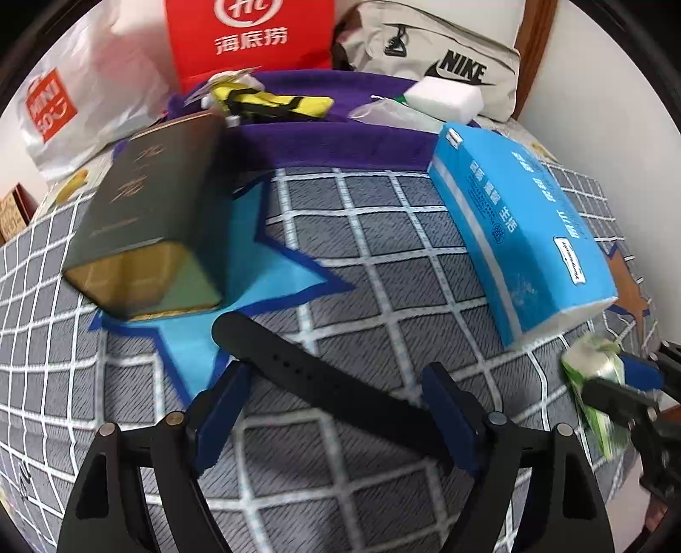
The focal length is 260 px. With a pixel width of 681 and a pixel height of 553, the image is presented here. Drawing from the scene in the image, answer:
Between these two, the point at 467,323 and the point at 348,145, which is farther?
the point at 348,145

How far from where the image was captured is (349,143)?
171 millimetres

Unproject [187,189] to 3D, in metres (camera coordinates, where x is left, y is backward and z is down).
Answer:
(0.063, -0.091, -0.045)

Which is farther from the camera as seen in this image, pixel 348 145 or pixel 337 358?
pixel 348 145

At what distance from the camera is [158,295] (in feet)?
0.35

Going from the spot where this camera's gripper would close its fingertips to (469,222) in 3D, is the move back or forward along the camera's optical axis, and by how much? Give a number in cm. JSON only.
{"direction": "forward", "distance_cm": 2.1}

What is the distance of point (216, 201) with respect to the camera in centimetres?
12.1

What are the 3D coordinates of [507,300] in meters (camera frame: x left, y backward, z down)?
(-0.094, -0.121, 0.003)

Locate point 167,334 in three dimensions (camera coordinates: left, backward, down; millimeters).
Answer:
(92, -121, 22)

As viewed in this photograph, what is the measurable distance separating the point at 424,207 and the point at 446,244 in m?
0.04

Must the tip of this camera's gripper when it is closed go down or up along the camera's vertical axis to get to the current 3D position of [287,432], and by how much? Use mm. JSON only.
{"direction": "down", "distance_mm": 25}

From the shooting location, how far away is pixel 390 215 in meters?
0.17

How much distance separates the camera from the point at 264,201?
0.542ft

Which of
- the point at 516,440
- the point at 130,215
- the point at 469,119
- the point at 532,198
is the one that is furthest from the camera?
the point at 469,119

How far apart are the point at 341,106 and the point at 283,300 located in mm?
256

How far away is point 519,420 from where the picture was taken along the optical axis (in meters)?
0.11

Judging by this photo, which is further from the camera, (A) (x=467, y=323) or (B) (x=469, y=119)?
(B) (x=469, y=119)

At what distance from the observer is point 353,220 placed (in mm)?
164

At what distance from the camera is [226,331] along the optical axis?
0.392ft

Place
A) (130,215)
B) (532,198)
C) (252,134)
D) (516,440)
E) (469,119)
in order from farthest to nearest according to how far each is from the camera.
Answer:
1. (469,119)
2. (252,134)
3. (532,198)
4. (130,215)
5. (516,440)

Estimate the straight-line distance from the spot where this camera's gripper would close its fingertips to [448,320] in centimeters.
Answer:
6.6

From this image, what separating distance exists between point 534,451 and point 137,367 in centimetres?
18.0

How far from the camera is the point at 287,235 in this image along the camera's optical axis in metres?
0.15

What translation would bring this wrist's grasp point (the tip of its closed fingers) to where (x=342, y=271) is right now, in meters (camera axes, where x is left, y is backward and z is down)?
(-0.004, -0.014, -0.048)

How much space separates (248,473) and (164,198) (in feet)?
0.40

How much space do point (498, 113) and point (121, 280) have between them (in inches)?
21.56

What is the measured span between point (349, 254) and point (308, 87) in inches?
11.23
